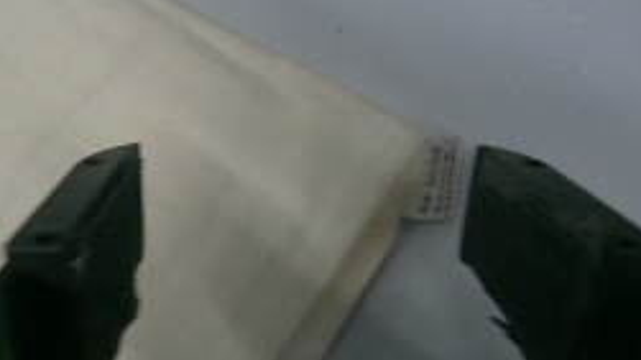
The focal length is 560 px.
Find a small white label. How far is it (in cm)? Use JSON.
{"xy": [432, 202], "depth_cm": 12.6}
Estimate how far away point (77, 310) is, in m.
0.07
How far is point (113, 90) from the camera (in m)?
0.15
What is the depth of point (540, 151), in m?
0.13
